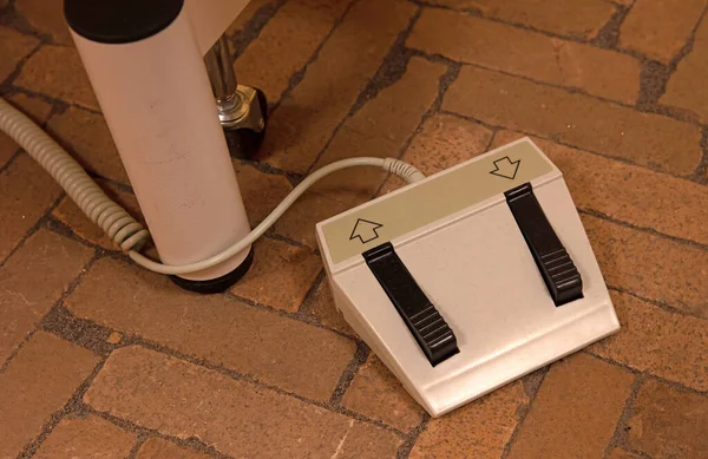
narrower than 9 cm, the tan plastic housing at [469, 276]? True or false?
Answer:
false
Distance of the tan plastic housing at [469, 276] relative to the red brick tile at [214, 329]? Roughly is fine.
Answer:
Approximately 19 cm.
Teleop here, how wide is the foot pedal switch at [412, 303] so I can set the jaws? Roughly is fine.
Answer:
Just about 2 cm.
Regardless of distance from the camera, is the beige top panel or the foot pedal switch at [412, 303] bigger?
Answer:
In real life, the beige top panel.
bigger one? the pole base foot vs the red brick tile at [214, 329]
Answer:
I think the red brick tile.
